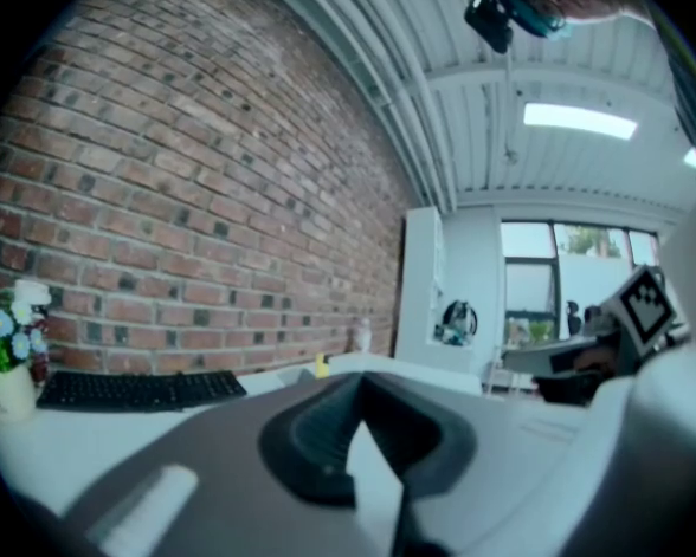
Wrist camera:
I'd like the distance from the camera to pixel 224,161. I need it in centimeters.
39.4 cm.

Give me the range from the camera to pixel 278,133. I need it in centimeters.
51.9 cm.

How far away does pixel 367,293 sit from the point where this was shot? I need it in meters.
1.056 m.

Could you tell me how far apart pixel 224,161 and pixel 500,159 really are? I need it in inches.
105.1 in.

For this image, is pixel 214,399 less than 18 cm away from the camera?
No.

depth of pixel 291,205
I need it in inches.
23.7 in.

